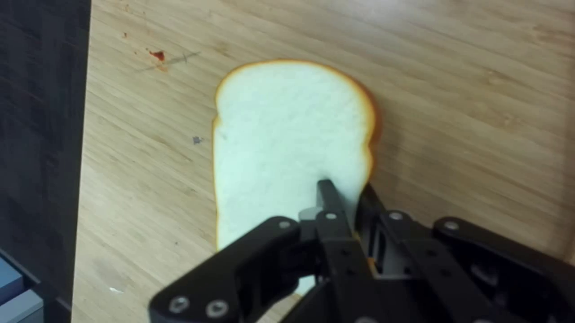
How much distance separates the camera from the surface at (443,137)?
17.9 cm.
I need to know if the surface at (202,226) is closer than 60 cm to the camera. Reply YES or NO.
YES.
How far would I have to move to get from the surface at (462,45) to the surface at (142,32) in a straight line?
21.7 cm.
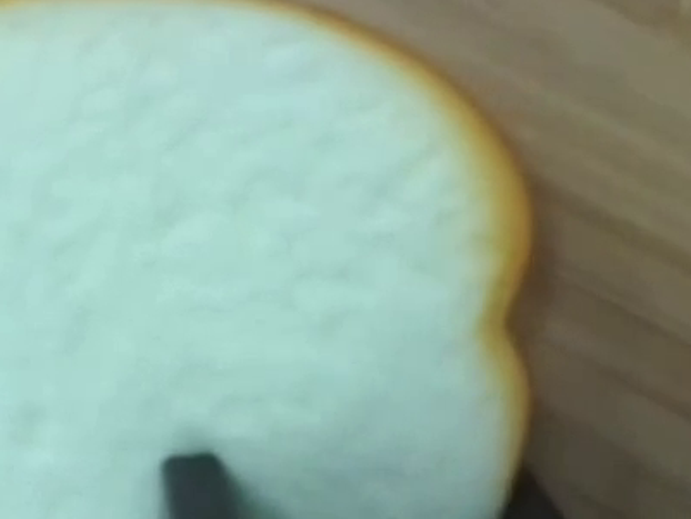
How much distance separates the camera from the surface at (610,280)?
16.9 cm.
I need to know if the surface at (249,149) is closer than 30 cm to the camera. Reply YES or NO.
YES.
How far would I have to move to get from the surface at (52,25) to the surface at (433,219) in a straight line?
5.4 cm.
